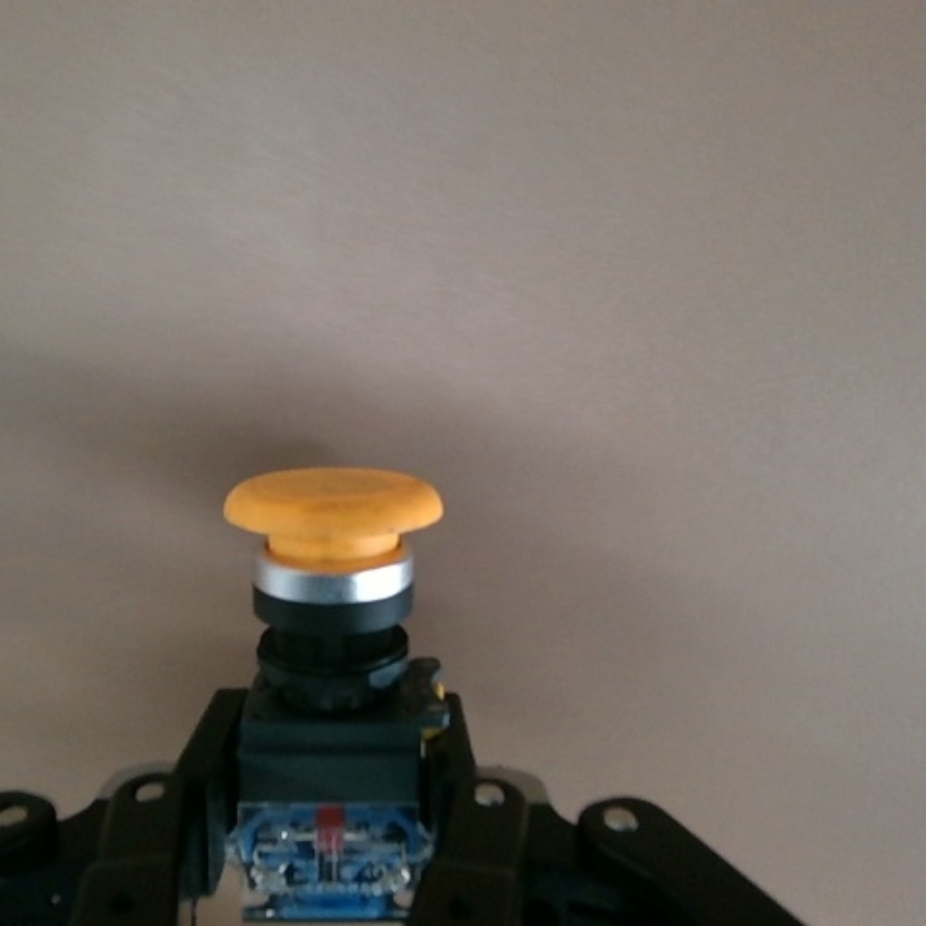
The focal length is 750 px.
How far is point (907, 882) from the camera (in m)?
0.27
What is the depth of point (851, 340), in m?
0.23
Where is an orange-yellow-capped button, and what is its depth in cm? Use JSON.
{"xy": [332, 516], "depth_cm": 13.9}
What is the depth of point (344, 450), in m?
0.23
